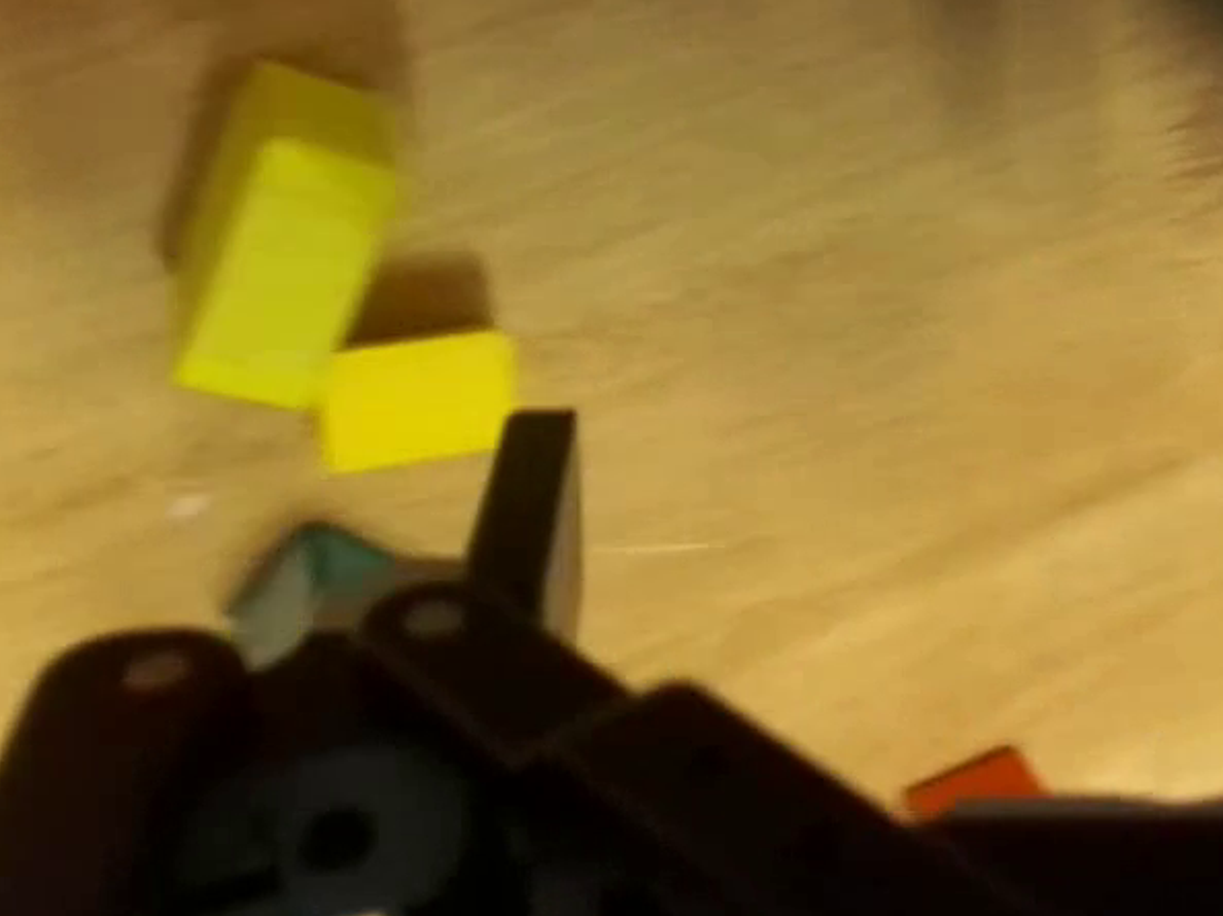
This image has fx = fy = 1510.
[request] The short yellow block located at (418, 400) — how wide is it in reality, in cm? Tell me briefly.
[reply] Probably around 2.9 centimeters.
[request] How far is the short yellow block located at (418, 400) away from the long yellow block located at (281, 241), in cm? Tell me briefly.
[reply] roughly 3.6 centimeters
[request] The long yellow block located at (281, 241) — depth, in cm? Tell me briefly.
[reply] It's about 19.8 centimeters away.
